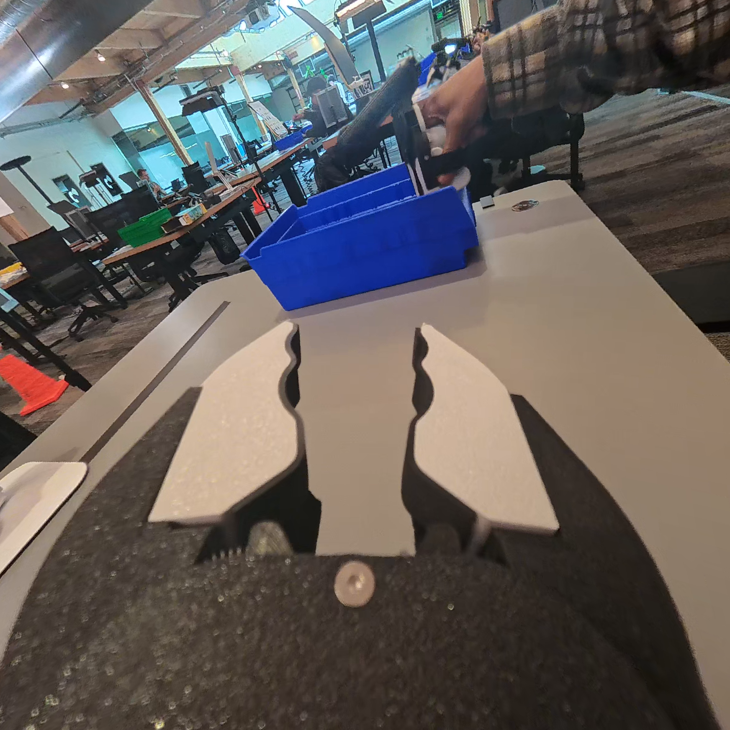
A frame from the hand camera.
What's the z-distance of the spot at <580, 500> from the camera?
68 mm
Compared to the spot at <319, 480>, how much farther from the lens is the spot at <726, 231>?
1127 mm
At what distance from the camera does the spot at <606, 57> appear?
313 mm
How far away from the viewer does the spot at <40, 235> sit?
3071 mm
Find the distance between the spot at <525, 314> and the spot at <40, 235>.
4392 mm
Distance of the spot at <525, 314> from the lens?
314 mm
Determine the distance from the spot at <710, 58> to the spot at <726, 231>.
1616 mm
